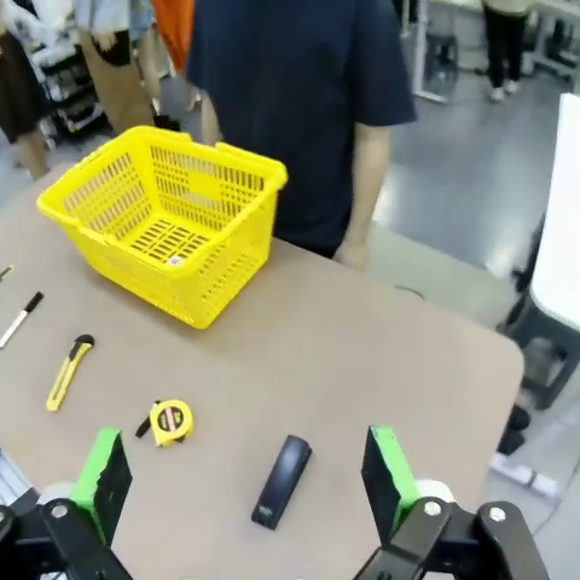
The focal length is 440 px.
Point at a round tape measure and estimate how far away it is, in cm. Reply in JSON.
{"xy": [172, 421], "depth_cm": 58.5}
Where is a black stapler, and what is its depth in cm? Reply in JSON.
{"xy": [280, 480], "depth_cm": 48.6}
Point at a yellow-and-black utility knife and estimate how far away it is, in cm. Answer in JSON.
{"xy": [70, 373], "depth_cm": 67.0}
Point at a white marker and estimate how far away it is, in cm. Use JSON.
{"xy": [19, 320], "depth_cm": 76.3}
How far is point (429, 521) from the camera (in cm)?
8.5
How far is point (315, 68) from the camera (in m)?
0.66
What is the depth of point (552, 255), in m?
0.71
